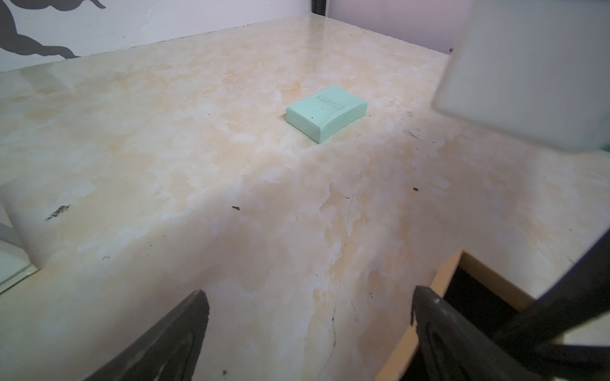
<question>What is the projected distance from the fingertips to the mint green box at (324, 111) along the approach direction? Measure in centimeters. Roughly is fine. Just the number.</question>
<answer>17</answer>
<question>Sideways, where's the mint green box compared to the fingertips? Measure in centimeters. Roughly is fine. Just the number. Count left as positive.</question>
<answer>-2</answer>
